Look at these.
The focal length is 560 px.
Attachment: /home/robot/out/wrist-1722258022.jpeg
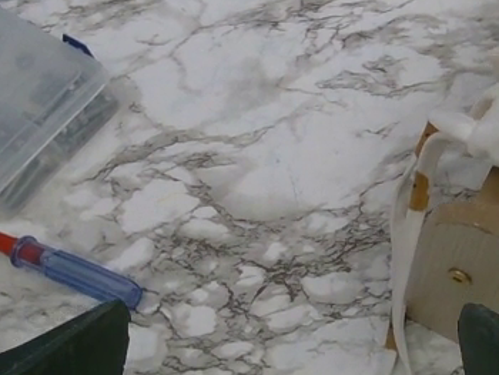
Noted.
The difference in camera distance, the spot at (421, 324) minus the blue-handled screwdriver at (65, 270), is -5.1 centimeters.
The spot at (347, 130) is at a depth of 42.6 centimeters.
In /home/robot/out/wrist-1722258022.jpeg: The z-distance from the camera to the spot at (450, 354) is 32.7 centimeters.
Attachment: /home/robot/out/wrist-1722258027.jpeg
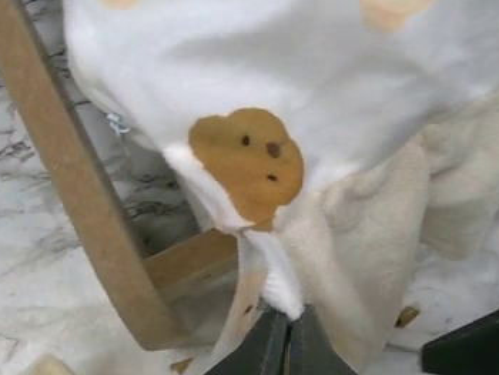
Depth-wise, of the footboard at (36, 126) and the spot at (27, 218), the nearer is the footboard at (36, 126).
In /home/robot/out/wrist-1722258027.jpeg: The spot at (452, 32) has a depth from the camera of 18.5 centimeters.
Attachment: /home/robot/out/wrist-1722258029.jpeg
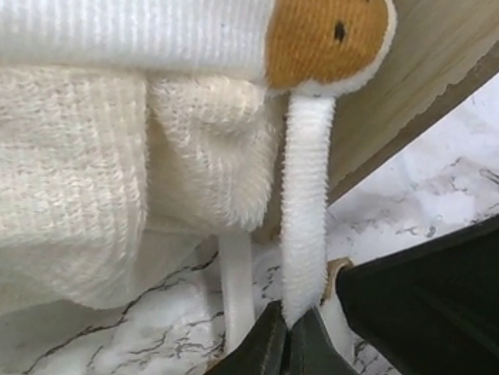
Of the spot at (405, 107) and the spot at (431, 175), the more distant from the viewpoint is the spot at (431, 175).
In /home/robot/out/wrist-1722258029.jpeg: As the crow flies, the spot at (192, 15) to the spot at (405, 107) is 6.2 centimeters.
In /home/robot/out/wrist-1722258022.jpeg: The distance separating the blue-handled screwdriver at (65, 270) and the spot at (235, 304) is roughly 11.9 centimeters.
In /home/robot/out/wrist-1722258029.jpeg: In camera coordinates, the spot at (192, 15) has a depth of 8.2 centimeters.
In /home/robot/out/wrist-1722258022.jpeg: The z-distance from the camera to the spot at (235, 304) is 37.2 centimeters.
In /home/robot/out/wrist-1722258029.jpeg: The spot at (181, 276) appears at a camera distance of 22.0 centimeters.
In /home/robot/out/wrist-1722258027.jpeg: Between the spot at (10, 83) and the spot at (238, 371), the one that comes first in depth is the spot at (238, 371).
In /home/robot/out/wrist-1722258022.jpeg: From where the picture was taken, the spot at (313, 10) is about 49.6 centimeters away.
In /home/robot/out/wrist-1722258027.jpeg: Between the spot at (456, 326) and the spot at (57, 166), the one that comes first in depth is the spot at (57, 166).
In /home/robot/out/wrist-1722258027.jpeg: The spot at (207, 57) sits 17.4 centimeters from the camera.
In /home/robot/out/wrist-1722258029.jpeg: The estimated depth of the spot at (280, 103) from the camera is 10.2 centimeters.
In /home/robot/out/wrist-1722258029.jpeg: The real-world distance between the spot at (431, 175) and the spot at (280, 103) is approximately 19.2 centimeters.
